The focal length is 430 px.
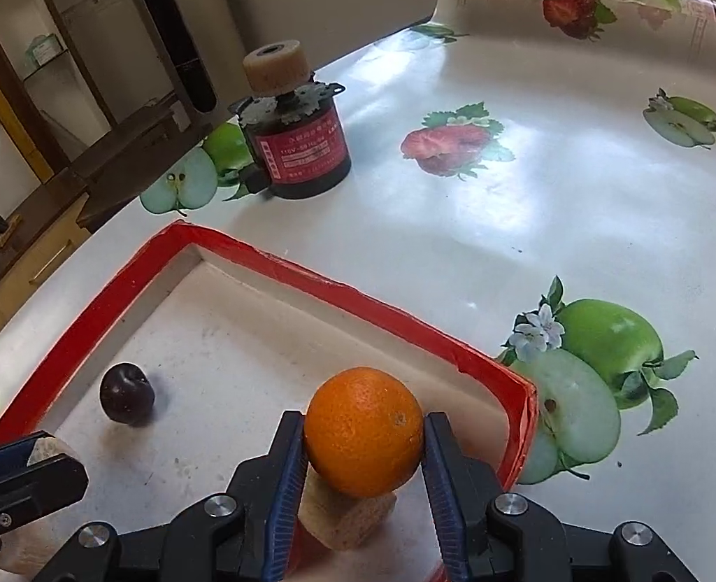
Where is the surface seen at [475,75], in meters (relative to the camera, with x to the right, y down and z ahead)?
(0.098, -0.181, 0.319)

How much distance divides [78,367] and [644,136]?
1.241ft

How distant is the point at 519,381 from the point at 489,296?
2.61 inches

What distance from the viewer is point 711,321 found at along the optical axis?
14.6 centimetres

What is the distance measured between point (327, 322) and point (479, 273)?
7.2 cm

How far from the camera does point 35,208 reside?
141.9 centimetres

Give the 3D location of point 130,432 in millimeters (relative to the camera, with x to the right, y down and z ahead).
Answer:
(-108, 66, 175)

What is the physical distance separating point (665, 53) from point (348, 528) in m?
0.444

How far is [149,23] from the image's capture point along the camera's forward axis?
1.351m

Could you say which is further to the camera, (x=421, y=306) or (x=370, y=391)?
(x=421, y=306)

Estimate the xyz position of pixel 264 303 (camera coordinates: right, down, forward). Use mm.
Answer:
(-45, 6, 204)

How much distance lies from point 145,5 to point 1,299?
4.108ft

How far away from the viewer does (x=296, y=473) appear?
0.097 m

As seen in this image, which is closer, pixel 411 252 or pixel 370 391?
pixel 370 391

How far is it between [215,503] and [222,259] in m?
0.159

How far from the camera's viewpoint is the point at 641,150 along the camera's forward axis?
0.741 ft

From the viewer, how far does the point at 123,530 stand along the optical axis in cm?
14.4

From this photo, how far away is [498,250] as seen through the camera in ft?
0.652

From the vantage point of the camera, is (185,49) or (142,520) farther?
(185,49)

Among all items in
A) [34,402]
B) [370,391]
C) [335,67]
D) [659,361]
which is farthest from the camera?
[335,67]

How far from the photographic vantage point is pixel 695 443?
119 mm

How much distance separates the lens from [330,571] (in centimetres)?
12.4

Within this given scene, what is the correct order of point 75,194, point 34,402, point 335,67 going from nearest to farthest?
1. point 34,402
2. point 335,67
3. point 75,194
